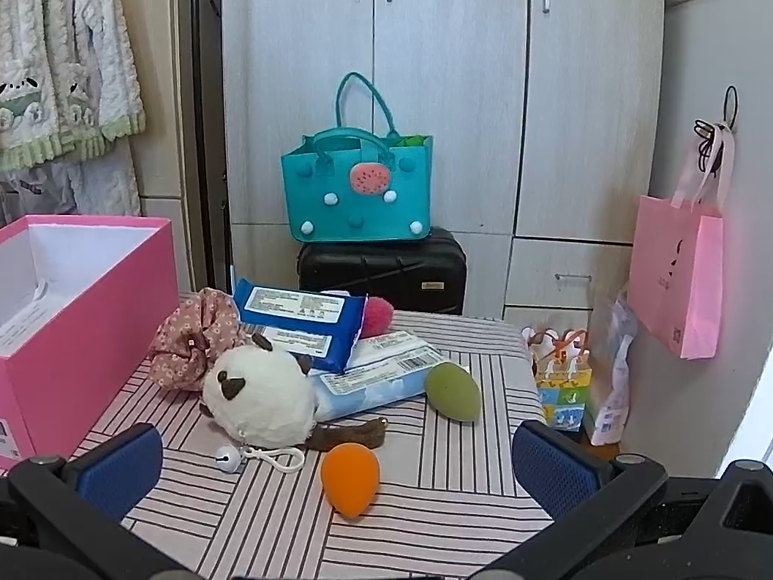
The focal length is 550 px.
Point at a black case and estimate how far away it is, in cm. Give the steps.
Pixel: (386, 270)
Edge pixels: (297, 258), (466, 273)
Size in the image = sqrt((466 - 297)**2 + (273 - 258)**2) = 170 px
True size ~ 35.3 cm
Depth = focal length * true size / size in the image = 550 * 35.3 / 170 = 114.2 cm
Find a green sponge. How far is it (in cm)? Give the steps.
Pixel: (453, 392)
Edge pixels: (425, 378), (483, 407)
Size in the image = sqrt((483 - 425)**2 + (407 - 378)**2) = 65 px
True size ~ 5.4 cm
Depth = focal length * true size / size in the image = 550 * 5.4 / 65 = 45.7 cm
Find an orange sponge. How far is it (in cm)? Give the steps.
Pixel: (351, 478)
Edge pixels: (321, 480), (379, 480)
Size in the image = 379 - 321 = 58 px
True size ~ 3.8 cm
Depth = focal length * true size / size in the image = 550 * 3.8 / 58 = 36.0 cm
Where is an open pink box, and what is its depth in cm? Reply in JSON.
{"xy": [50, 361], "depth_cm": 35.0}
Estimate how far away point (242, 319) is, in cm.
49.9
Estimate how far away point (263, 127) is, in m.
1.230
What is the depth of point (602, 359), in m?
1.263
